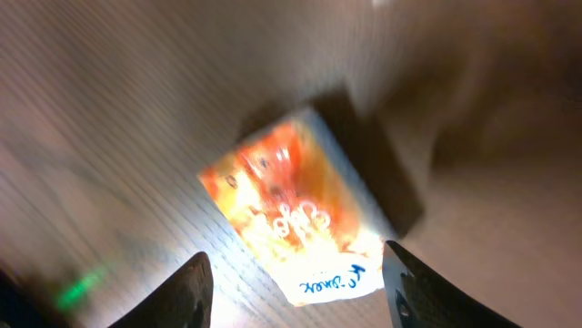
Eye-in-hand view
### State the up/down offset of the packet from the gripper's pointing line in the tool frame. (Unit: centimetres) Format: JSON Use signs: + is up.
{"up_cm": 1.5}

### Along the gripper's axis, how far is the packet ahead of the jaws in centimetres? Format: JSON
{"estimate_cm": 2.0}

